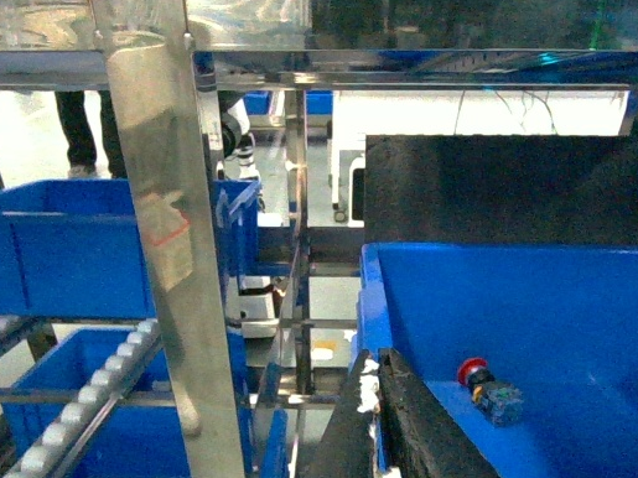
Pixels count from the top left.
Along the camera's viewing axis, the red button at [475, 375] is 20.9in out.
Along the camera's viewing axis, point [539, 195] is 20.1in out.
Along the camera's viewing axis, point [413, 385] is 3.3in out.
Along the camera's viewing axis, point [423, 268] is 20.6in out.
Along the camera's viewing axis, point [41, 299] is 30.1in out.
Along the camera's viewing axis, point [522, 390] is 21.5in out.
